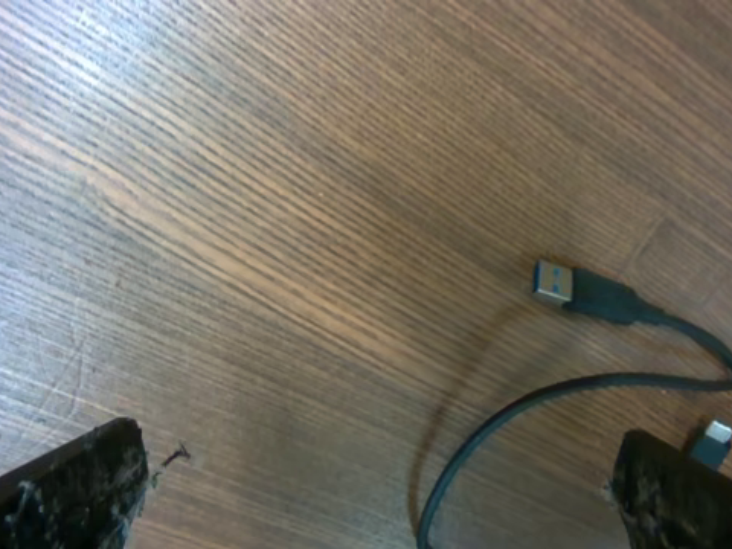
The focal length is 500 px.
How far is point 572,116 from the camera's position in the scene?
15.8cm

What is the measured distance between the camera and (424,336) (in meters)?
0.171

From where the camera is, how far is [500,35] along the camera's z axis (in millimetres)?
150

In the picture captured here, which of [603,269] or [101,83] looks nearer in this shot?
[101,83]

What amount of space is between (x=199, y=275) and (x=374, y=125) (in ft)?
0.234

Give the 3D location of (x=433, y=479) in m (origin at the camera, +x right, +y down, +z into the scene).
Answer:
(0.026, 0.078, 0.185)

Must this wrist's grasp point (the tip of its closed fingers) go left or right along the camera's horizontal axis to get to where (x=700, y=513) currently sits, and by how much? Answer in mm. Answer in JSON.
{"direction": "right", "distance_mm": 46}

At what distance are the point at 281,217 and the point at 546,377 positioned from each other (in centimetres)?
11.2

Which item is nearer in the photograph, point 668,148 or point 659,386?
point 668,148

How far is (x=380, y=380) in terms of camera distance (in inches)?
6.81

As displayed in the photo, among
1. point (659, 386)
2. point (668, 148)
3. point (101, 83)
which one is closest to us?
point (101, 83)

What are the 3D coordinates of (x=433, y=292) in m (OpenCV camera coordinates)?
(0.023, 0.006, 0.167)

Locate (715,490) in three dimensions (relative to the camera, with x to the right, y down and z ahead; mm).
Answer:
(50, 31, 67)

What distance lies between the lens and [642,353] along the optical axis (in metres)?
0.183

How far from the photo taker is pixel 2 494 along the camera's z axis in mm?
65

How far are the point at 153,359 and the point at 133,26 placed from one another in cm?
9.8

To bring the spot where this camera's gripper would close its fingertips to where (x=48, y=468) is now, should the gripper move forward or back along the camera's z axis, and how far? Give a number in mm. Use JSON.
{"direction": "back", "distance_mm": 23}

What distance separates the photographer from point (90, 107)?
5.56 inches

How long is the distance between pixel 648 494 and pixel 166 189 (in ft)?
0.465

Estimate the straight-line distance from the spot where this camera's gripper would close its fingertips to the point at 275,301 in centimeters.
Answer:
7.8

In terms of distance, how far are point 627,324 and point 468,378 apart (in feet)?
0.206

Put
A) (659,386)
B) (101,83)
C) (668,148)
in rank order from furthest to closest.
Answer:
1. (659,386)
2. (668,148)
3. (101,83)

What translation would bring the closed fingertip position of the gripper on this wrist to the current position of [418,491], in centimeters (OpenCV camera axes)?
(1.7, 4.8, 9.1)

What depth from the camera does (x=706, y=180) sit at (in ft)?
0.556

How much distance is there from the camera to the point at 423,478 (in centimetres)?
18.5

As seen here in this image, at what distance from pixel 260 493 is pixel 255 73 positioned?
0.141 metres
